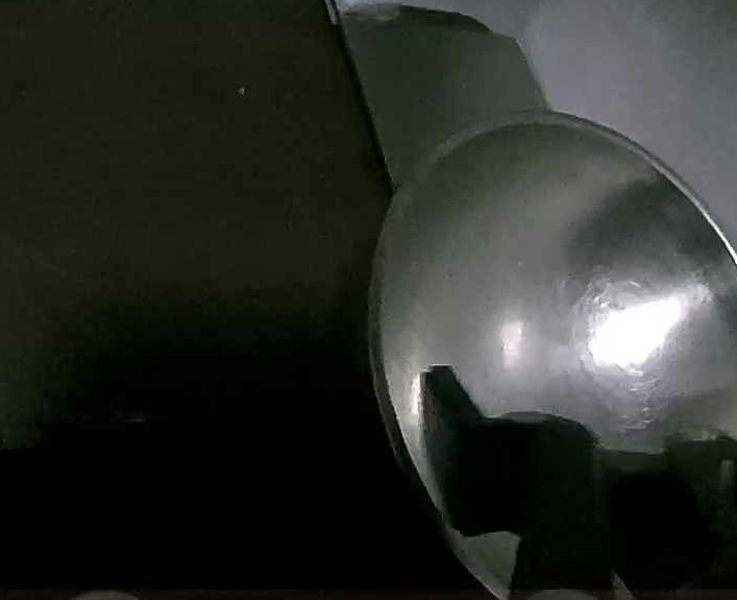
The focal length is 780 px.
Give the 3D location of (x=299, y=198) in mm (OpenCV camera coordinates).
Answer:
(-19, -28, 220)

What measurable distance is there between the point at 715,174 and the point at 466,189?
0.297 feet

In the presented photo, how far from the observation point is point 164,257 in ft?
0.64

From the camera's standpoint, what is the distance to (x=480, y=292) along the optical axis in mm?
185

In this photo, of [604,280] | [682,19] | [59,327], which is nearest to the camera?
[59,327]

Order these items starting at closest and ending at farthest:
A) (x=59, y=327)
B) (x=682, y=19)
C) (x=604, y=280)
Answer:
(x=59, y=327) < (x=604, y=280) < (x=682, y=19)

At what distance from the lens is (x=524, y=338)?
0.19m

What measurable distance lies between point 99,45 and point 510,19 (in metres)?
0.16

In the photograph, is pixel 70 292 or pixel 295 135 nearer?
pixel 70 292

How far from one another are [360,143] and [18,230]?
10.7cm

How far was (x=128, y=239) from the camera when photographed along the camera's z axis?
0.628ft

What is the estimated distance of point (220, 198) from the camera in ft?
0.68

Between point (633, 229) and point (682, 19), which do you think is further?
point (682, 19)

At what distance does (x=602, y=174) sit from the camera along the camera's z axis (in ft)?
0.64

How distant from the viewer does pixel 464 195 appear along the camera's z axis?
18.2 centimetres

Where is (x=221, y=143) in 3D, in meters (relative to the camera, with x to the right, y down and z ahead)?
(-0.042, -0.044, 0.216)

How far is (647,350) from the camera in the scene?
197 mm

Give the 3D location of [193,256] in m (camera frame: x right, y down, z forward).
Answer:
(-0.045, -0.011, 0.198)

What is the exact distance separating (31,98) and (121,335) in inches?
2.80

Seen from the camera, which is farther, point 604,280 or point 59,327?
point 604,280

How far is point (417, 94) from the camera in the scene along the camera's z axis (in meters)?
0.25

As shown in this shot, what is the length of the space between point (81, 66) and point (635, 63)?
174mm

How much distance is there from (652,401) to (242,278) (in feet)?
0.36
